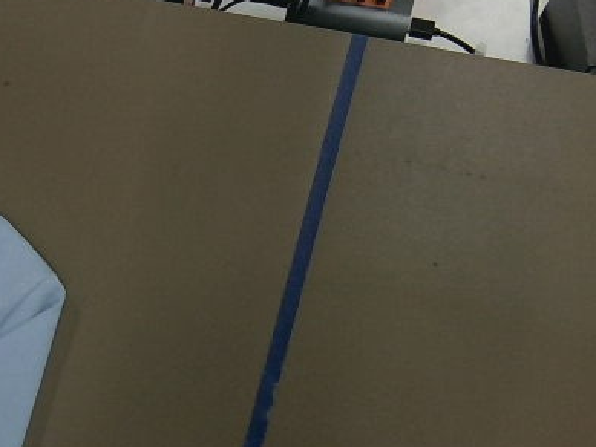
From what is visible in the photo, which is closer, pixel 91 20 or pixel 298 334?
pixel 298 334

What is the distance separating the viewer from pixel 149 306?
41.0 cm

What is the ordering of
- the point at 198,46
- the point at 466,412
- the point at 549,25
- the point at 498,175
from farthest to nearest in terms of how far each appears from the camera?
the point at 549,25, the point at 198,46, the point at 498,175, the point at 466,412

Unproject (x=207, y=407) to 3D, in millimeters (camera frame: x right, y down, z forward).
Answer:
(-51, 103, 394)

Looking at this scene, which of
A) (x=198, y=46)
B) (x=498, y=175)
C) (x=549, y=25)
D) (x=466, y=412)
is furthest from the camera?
(x=549, y=25)

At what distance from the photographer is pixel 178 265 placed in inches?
16.39

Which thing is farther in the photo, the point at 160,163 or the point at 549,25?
the point at 549,25

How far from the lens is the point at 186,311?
40.9cm

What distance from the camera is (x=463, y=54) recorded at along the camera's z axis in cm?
44.7

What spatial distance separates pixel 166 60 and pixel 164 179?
0.267ft

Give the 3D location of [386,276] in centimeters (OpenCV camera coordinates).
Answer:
(5.1, 3.0, 41.1)

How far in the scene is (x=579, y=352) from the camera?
39.8 centimetres

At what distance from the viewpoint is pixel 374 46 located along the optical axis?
450 mm

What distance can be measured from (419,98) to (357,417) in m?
0.194

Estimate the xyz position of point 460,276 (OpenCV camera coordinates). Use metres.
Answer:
(0.092, 0.030, 0.410)

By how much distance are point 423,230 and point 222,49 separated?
0.171 meters

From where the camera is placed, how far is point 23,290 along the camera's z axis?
1.341 ft

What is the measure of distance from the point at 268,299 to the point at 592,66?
27.0cm

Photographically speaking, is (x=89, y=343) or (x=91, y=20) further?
(x=91, y=20)

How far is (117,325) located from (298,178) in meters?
0.138

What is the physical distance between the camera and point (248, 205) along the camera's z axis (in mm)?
425

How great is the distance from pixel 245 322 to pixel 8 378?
139 millimetres

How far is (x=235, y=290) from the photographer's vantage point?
1.350 ft
